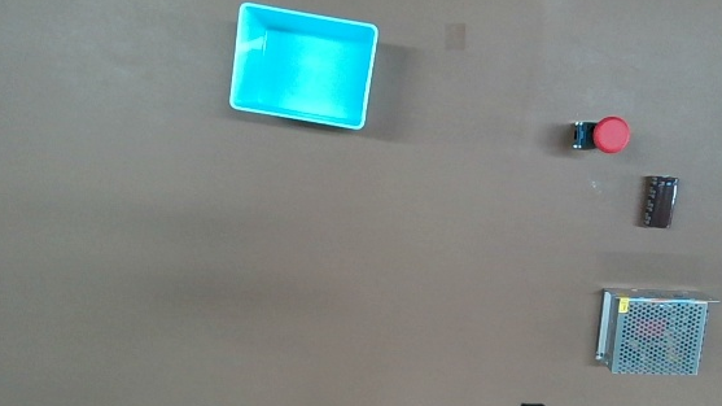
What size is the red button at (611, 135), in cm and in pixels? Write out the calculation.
Physical size ≈ 3.8 cm
Edges: (611, 117), (611, 153)
Size in the image = 153 - 117 = 36 px
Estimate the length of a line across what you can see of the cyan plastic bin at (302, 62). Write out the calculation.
Physical size ≈ 15.2 cm
Edges: (234, 55), (370, 77)
Size in the image = sqrt((370 - 234)^2 + (77 - 55)^2) = 138 px
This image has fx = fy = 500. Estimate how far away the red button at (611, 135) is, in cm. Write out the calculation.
Distance = focal length * physical size / size in the image = 500 * 3.8 / 36 = 52.8 cm
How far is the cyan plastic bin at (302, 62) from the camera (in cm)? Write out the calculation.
Distance = focal length * physical size / size in the image = 500 * 15.2 / 138 = 55.1 cm
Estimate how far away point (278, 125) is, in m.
0.594
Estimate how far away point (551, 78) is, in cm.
58.8
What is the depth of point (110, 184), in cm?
60.4
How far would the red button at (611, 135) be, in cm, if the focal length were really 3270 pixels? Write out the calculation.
Distance = focal length * physical size / size in the image = 3270 * 3.8 / 36 = 345.2 cm
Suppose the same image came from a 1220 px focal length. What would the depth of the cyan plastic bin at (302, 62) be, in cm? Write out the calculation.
Distance = focal length * physical size / size in the image = 1220 * 15.2 / 138 = 134.4 cm
